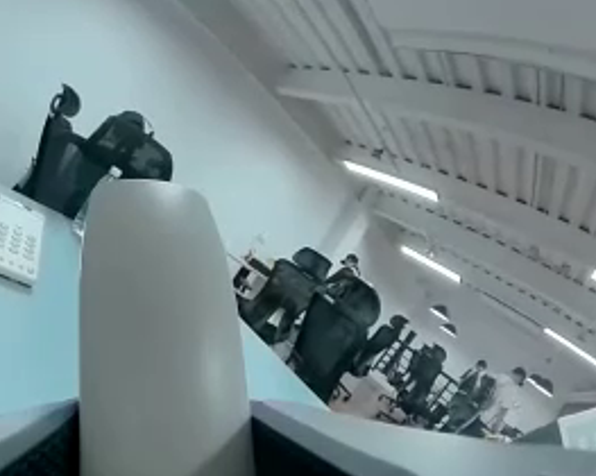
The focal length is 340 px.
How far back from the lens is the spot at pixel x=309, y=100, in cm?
The camera is 461.0 cm from the spot at pixel x=309, y=100.
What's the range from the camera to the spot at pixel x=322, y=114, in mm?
About 4845 mm.
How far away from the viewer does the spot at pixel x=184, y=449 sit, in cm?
8.9 cm from the camera.
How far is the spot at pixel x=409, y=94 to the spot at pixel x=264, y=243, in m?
Close to 2.433 m.
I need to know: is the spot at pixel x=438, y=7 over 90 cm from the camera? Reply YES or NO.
YES
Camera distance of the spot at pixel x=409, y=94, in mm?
Its depth is about 3249 mm.
